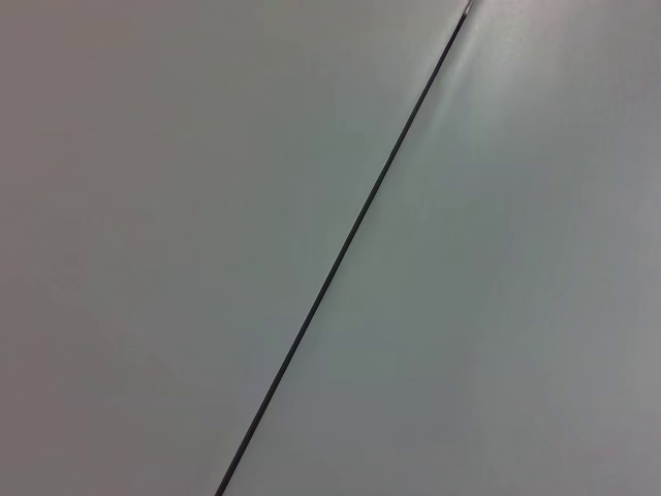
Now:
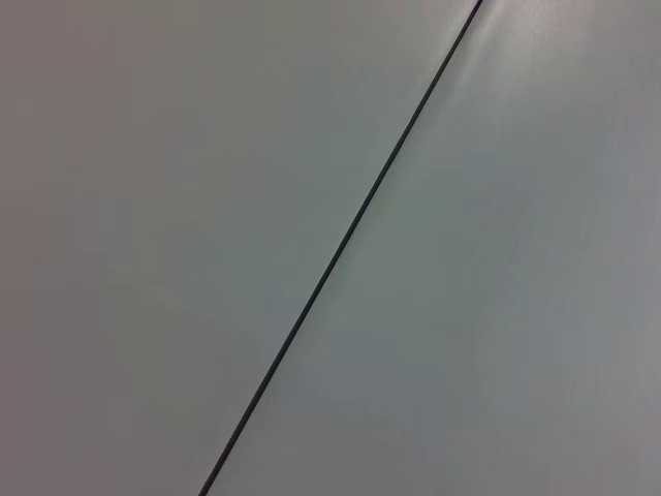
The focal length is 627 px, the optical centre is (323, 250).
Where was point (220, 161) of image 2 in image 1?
[195, 212]
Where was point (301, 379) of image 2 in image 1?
[285, 432]
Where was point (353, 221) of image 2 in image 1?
[333, 266]
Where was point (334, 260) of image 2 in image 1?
[315, 307]
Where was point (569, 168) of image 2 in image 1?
[547, 204]
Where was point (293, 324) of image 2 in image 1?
[276, 375]
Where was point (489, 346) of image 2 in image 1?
[475, 388]
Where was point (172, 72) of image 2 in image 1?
[145, 126]
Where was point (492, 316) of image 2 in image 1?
[477, 357]
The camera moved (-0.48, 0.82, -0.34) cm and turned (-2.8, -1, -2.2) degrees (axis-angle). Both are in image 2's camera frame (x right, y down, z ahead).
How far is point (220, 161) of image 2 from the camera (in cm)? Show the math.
Same point in image 1: (195, 212)
Lens distortion: small
With the camera's turn undone = (195, 212) rotated by (2.8, 1, 2.2) degrees = (208, 177)
Shift in y = 177 - 161 = 16 px
Pixels from centre = 177 - 250 = -73 px
Depth = (focal length * move down - pixels from centre * move ahead) / shift = (627 * 0.82 - (-73) * (-0.34)) / 16 = (514.14 - 24.82) / 16 = 489.32 / 16 = 30.6 cm
